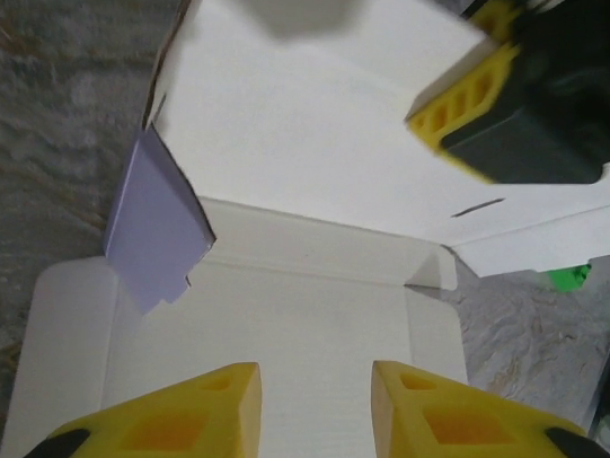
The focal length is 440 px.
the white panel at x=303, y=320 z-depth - 269 millimetres
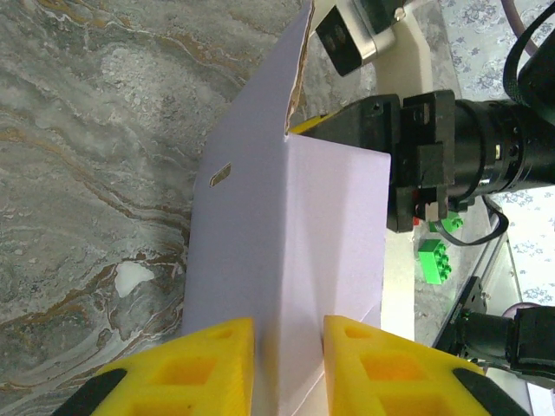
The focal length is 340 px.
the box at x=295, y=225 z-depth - 90 millimetres
